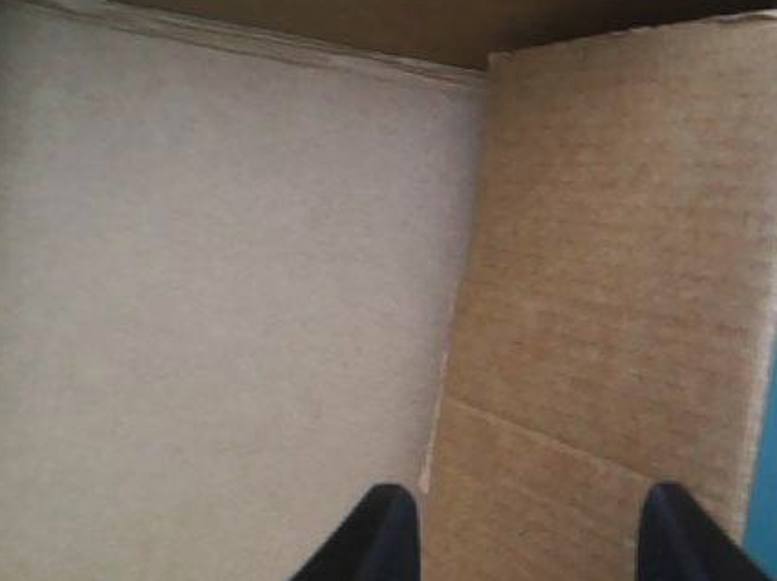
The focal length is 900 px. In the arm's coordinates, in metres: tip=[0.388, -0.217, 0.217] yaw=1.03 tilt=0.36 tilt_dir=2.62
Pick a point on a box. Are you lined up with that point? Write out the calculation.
Box: pixel (242, 185)
Where the gripper would land: (520, 419)
Offset right in the picture ≈ -0.081 m
Offset up in the picture ≈ 0.067 m
Picture right, in the arm's axes = (cos(yaw), sin(yaw)) = (cos(1.03), sin(1.03)) = (0.515, 0.857)
Picture up, in the arm's axes = (-sin(yaw), cos(yaw)) = (-0.857, 0.515)
Move = offset right × picture right + offset up × picture up = -0.081 × (0.515, 0.857) + 0.067 × (-0.857, 0.515) = (-0.099, -0.035) m
Goal = tip + move = (0.388, -0.217) + (-0.099, -0.035) = (0.289, -0.252) m
Distance to move = √((-0.099)² + (-0.035)²) = 0.105 m
Lined up (within 0.02 m)? 0.105 ≥ 0.02, so no
